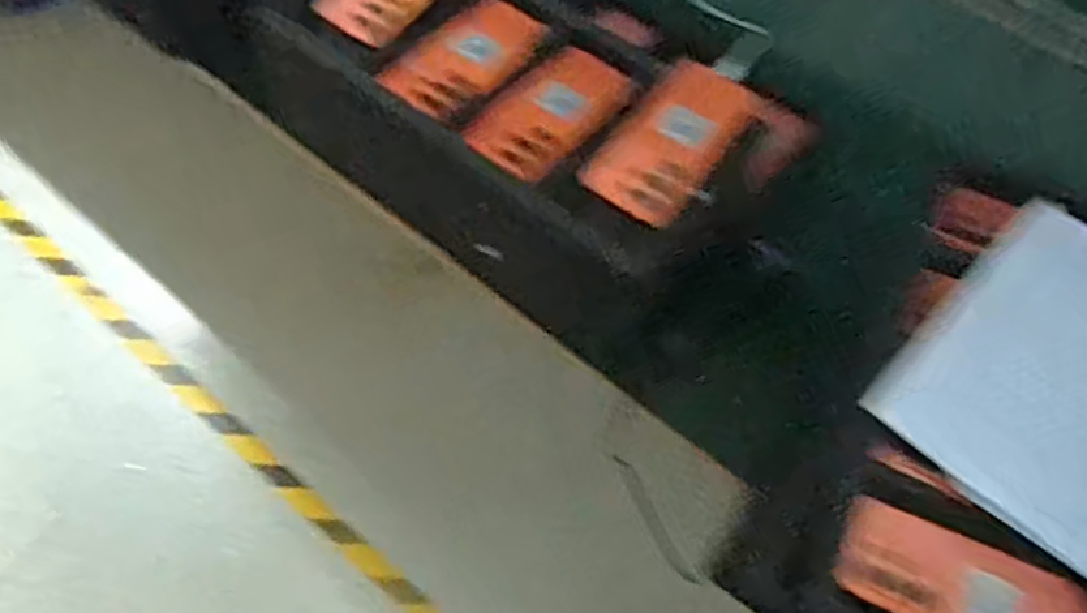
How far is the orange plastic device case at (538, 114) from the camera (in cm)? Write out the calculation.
Endpoints: (490, 162), (606, 63)
True size ≈ 14.9 cm
Size in pixels = √((606 − 490)² + (162 − 63)²) = 153 px
Focal length ≈ 830 px
Depth = focal length × true size / size in pixels = 830 × 14.9 / 153 = 80.8 cm
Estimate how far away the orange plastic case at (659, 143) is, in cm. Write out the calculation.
Endpoints: (721, 75), (616, 207)
True size ≈ 15.8 cm
Size in pixels = √((721 − 616)² + (207 − 75)²) = 169 px
Depth = focal length × true size / size in pixels = 830 × 15.8 / 169 = 77.6 cm
